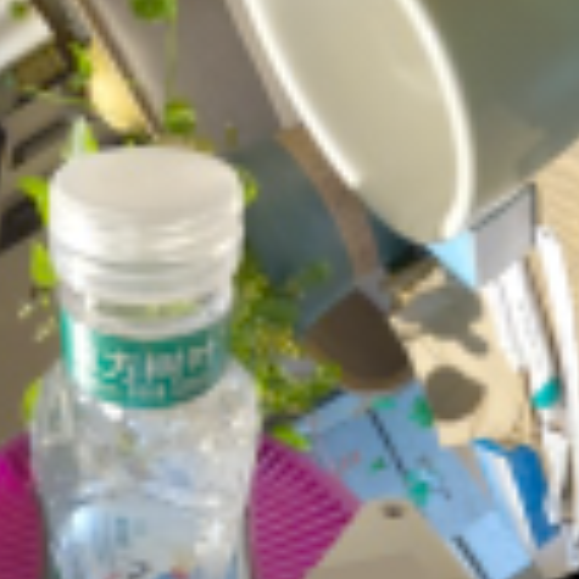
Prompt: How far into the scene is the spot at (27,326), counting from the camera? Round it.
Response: 2.43 metres

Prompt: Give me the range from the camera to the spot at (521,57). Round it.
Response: 0.07 metres

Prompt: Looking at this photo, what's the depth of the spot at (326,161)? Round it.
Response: 0.34 metres

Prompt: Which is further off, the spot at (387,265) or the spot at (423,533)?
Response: the spot at (387,265)

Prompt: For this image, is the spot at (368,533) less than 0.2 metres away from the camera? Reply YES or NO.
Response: YES

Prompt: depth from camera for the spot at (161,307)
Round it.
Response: 0.09 metres

